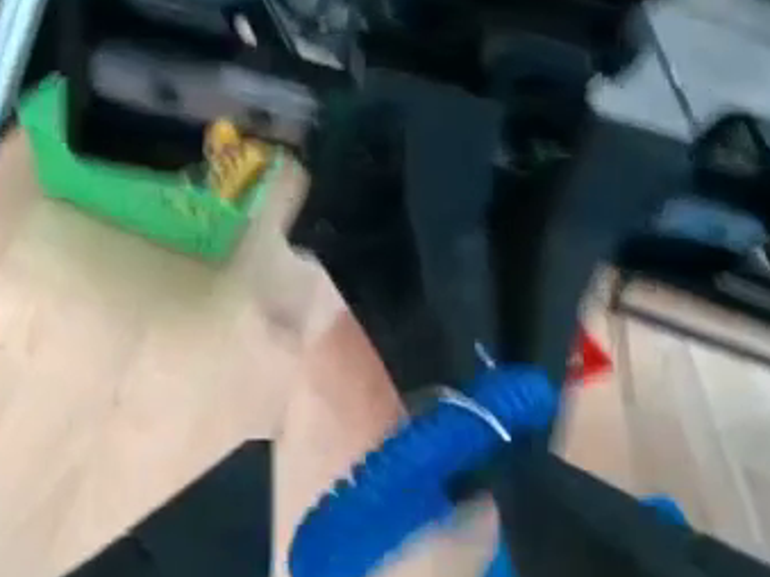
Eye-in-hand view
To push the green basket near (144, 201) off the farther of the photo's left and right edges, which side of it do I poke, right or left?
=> left
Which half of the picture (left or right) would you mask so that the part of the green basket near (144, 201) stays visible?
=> right
